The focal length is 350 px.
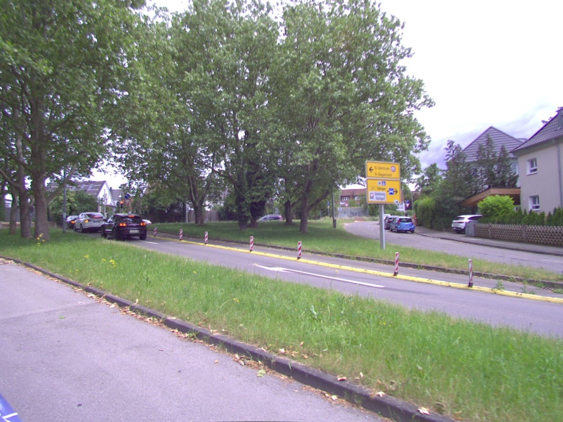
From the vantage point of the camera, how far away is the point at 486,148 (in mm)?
34345

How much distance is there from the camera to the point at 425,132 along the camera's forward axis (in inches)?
1024

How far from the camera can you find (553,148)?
26557mm

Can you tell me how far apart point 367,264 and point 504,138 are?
1322 inches

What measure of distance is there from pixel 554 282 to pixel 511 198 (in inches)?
766

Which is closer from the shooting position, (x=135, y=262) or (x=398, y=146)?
(x=135, y=262)

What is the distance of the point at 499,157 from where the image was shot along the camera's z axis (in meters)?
34.2

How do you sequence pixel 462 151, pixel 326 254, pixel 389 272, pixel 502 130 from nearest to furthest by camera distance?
pixel 389 272 < pixel 326 254 < pixel 462 151 < pixel 502 130

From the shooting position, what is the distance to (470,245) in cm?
2243

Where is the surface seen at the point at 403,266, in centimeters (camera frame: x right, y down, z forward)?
(429, 192, 1275)

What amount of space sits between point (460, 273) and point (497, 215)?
59.6 feet

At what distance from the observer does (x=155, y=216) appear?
67.6 meters

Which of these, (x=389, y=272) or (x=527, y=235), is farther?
(x=527, y=235)

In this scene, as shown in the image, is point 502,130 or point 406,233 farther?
point 502,130

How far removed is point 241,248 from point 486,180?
26.4 metres

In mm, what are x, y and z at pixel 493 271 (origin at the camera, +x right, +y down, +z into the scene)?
(6391, 1776, 11046)

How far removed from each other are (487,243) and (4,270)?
24847 mm

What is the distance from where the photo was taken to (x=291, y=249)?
1754 centimetres

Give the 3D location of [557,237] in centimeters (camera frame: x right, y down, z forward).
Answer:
(1540, 144, 2063)

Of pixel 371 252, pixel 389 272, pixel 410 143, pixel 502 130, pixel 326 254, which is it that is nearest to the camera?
pixel 389 272

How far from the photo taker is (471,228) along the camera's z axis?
93.9 feet

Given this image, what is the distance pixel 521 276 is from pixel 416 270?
2808 mm

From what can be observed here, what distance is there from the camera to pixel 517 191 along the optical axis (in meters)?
29.8
